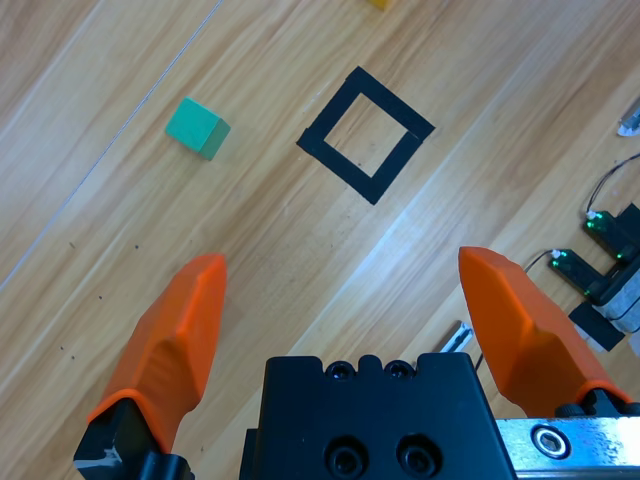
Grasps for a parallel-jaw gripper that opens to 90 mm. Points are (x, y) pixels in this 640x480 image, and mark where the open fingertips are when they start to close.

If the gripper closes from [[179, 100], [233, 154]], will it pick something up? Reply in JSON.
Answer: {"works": true}

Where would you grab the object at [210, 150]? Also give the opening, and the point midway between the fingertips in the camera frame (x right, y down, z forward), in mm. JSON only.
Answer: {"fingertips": [[169, 115], [233, 151]], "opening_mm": 76, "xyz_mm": [-120, -111, 399]}

